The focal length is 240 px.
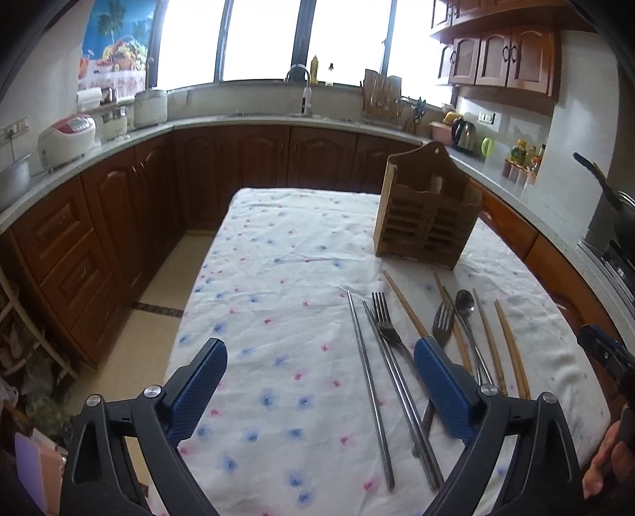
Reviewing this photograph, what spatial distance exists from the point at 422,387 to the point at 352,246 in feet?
0.792

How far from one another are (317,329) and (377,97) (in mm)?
1627

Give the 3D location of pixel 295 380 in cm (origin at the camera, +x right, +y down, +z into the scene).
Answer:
(-2.4, 9.9, 20.9)

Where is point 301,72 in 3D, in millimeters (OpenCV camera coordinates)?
(-136, -1391, 1286)

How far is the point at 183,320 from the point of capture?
0.808 ft

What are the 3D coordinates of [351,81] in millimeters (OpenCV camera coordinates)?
(230, -1438, 1431)

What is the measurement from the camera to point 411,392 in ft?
0.676

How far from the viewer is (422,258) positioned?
372 mm

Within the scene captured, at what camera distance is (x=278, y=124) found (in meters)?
1.093

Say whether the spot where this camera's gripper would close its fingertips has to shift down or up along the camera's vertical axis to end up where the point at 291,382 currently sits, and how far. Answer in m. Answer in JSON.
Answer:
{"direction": "down", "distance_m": 0.066}

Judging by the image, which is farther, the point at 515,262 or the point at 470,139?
the point at 470,139

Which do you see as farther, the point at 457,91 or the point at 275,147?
the point at 457,91

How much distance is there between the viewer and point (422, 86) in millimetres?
1433

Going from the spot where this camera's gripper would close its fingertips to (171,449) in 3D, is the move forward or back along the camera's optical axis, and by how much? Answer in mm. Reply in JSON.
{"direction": "back", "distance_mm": 89}

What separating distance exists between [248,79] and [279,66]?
0.269 m

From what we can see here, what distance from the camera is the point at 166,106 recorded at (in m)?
1.186

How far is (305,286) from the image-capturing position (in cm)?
30.5

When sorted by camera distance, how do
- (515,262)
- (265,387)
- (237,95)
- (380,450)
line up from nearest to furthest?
(380,450) → (265,387) → (515,262) → (237,95)

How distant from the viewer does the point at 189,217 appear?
4.705 feet

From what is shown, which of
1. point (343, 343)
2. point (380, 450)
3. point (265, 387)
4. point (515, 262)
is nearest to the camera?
point (380, 450)

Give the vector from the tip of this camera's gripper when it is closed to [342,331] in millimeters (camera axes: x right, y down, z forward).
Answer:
(23, 30, 127)

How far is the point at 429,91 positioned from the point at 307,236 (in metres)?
1.982

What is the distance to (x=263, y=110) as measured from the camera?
1.468 metres

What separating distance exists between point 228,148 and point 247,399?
4.370ft

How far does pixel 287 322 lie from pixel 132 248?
112.1cm

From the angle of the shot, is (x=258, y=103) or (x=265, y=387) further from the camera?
(x=258, y=103)

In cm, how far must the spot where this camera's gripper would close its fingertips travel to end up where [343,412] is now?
10.7
